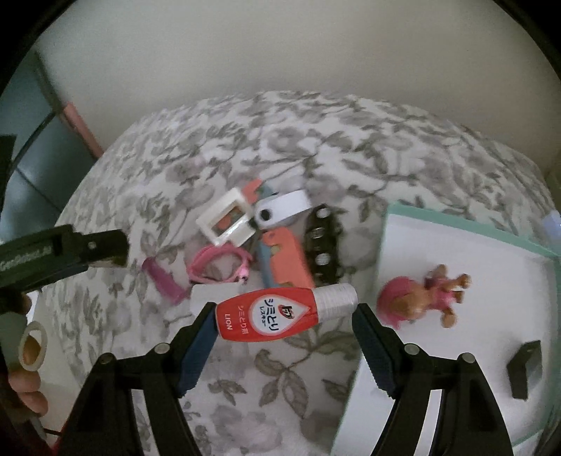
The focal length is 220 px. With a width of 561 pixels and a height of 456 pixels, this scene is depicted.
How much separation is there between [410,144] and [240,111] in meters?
0.331

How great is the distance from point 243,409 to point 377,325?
14.4 centimetres

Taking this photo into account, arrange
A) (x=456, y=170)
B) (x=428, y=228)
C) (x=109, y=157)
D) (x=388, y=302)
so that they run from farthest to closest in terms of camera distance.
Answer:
(x=109, y=157) > (x=456, y=170) > (x=428, y=228) > (x=388, y=302)

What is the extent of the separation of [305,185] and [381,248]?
0.116 meters

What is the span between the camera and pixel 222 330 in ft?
0.332

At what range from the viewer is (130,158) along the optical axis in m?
0.410

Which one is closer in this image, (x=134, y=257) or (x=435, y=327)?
(x=435, y=327)

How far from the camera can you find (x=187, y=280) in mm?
217

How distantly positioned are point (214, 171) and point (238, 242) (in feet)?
0.517

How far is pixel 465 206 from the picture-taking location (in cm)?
19.3

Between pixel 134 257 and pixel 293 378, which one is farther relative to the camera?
pixel 134 257

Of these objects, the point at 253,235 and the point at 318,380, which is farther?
the point at 253,235

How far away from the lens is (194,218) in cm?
25.7

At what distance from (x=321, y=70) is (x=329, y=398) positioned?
1.811 ft

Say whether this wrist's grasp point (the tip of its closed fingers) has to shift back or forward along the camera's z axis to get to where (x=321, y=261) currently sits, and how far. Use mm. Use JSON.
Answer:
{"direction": "forward", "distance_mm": 37}

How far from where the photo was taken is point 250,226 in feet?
0.665

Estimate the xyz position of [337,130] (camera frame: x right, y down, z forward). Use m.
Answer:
(0.080, -0.177, 0.288)

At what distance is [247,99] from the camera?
1.332ft

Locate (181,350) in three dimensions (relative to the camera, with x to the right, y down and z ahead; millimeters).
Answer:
(-41, 41, 73)

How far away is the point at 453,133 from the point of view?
254 mm

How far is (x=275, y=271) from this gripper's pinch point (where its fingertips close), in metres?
0.056

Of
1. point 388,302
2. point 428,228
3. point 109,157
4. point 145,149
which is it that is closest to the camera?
point 388,302

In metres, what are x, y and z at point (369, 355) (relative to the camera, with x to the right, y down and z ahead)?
(0.039, 0.050, 0.085)

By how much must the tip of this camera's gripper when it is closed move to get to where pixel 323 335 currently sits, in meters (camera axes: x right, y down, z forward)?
(0.032, 0.037, 0.040)

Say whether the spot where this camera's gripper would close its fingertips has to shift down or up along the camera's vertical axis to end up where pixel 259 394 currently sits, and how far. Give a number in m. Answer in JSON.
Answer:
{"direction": "down", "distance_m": 0.089}

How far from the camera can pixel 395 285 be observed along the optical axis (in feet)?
0.461

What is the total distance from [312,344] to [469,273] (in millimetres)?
171
